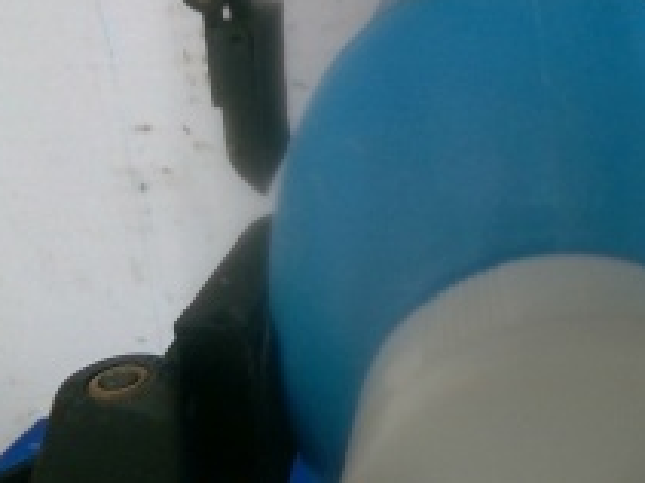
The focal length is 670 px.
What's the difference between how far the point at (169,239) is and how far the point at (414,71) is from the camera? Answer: 299 millimetres
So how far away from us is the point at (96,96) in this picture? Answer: 353 millimetres
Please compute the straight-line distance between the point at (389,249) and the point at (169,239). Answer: 314 millimetres
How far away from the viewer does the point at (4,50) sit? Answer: 355 millimetres
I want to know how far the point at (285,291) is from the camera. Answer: 83 millimetres
